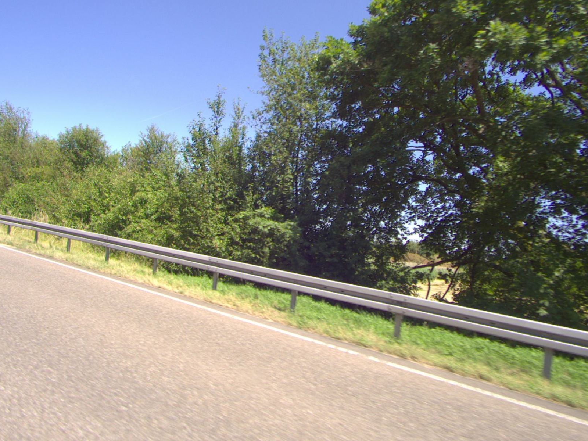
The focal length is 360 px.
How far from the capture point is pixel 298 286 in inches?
267

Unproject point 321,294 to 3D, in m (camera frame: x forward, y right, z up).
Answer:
(6.56, 0.48, -1.30)

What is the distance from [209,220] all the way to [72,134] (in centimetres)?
1336

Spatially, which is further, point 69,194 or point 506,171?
point 69,194

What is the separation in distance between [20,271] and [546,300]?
10.5m

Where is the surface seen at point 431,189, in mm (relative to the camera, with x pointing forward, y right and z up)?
(17164, 6418, 1375)

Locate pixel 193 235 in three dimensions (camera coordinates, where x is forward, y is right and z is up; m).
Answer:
(12.82, -3.61, -0.53)

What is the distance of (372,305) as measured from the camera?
610 centimetres

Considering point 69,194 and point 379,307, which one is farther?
point 69,194

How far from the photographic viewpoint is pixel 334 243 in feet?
33.2

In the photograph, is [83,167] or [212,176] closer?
[212,176]

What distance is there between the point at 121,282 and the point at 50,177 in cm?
1806

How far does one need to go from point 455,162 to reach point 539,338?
7.59 m

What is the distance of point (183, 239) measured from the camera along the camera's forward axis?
12.7 m

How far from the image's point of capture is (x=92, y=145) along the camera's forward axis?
20.4 m

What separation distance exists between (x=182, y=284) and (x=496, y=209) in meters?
8.40

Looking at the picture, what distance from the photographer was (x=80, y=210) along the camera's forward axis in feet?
52.2

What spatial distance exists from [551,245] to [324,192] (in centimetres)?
593

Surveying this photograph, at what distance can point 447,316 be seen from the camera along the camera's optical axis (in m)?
5.56

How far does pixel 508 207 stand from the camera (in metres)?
9.83

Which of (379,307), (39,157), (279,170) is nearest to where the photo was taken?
(379,307)

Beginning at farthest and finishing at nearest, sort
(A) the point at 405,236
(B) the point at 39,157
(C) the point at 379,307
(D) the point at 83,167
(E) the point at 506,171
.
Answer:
(B) the point at 39,157
(D) the point at 83,167
(A) the point at 405,236
(E) the point at 506,171
(C) the point at 379,307

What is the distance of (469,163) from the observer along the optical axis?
11.2 meters
